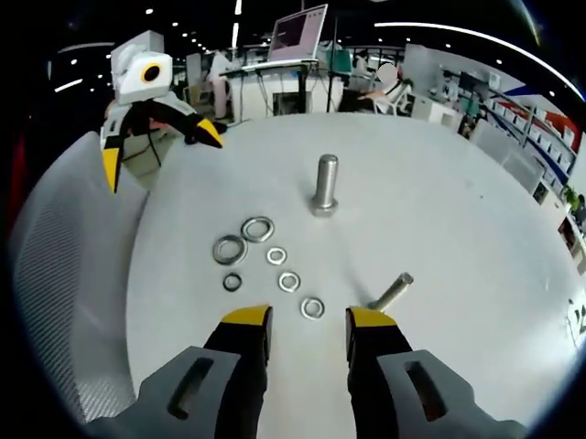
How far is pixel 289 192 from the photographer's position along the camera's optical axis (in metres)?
0.242

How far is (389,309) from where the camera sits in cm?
13.9

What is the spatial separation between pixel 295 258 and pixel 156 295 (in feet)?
0.468

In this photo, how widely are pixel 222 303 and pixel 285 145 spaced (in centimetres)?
29.4

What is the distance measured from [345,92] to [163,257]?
245.5cm

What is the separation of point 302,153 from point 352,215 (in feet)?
0.542

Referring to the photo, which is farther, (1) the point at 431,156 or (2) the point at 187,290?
(1) the point at 431,156

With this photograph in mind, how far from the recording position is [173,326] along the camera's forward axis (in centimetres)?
12.0

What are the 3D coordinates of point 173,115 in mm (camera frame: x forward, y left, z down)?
(186, 170, -143)

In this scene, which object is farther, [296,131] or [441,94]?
[441,94]

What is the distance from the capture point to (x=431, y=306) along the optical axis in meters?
0.136

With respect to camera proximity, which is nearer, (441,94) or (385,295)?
(385,295)

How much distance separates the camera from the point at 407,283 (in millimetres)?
94

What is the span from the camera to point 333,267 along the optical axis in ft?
0.552

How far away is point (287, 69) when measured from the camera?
0.537 m

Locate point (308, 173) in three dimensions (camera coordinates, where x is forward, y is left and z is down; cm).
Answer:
(27.6, -1.0, -7.3)

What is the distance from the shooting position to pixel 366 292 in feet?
0.495

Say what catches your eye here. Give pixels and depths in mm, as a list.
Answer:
- small bolt (391, 292): 105 mm
